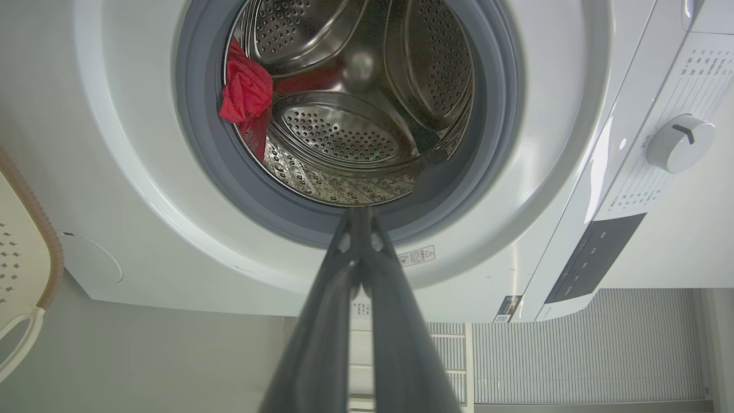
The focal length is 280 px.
Depth reading at the surface at (409, 232)? No need to be exact. 357 mm
I wonder if the surface at (576, 152) is further away from the camera than the surface at (408, 84). Answer yes or no. no
What's the distance between the surface at (446, 264) and the surface at (409, 232)? No need to be exact. 73 mm
How far is the surface at (576, 152) from the surface at (367, 86)? No need to be exact. 519 mm
What is the Euclidean distance between the surface at (408, 84) and the surface at (191, 380)? No need to be exact. 975 mm
What's the distance to the surface at (263, 246) from the camera position? No need to be exact. 383 mm
Quick sanity check: the surface at (191, 380) more than 520 mm out from the camera? Answer yes or no. yes
Check which of the surface at (367, 86) and the surface at (446, 264) is farther from the camera. the surface at (367, 86)
